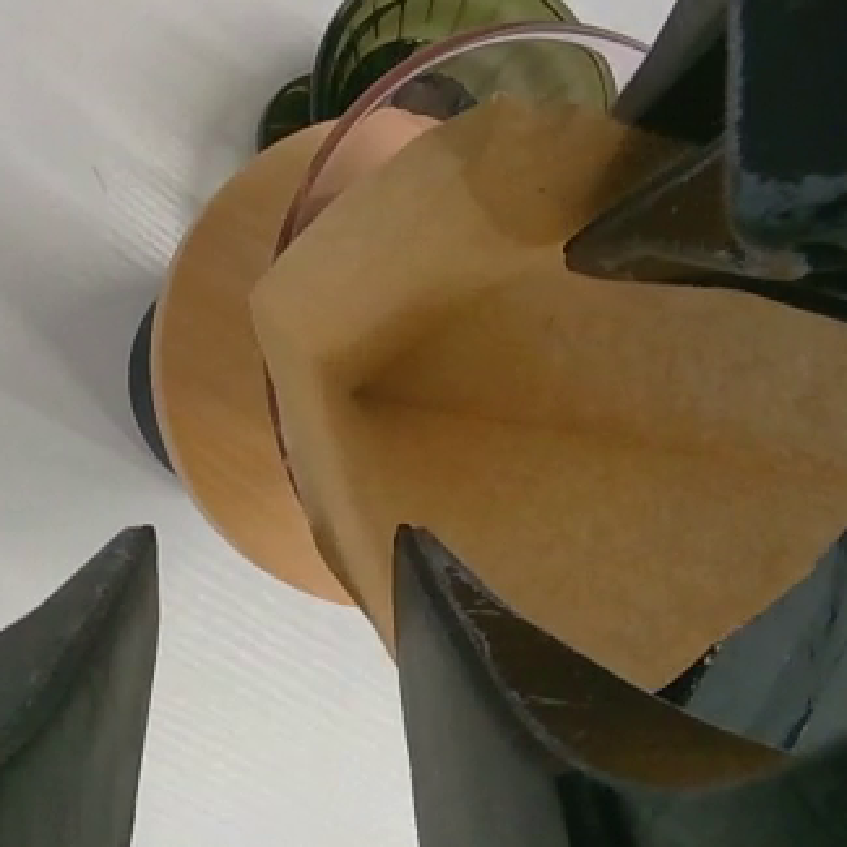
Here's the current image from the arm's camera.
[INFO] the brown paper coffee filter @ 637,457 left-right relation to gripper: Right
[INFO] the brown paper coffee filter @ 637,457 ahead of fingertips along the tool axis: 39mm
